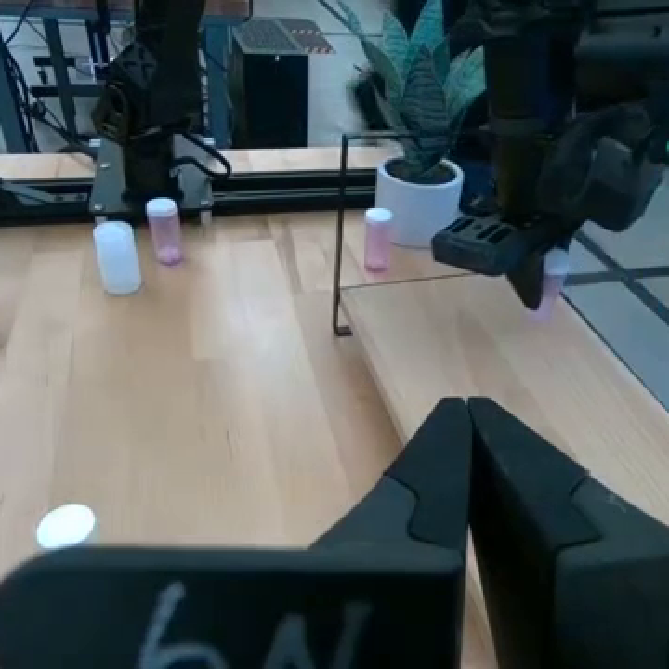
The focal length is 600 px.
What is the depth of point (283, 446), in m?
0.435
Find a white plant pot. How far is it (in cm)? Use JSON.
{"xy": [424, 203], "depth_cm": 65.8}
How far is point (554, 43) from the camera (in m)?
0.366
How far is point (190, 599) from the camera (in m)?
0.034
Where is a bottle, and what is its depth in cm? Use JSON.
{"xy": [114, 238], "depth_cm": 53.2}
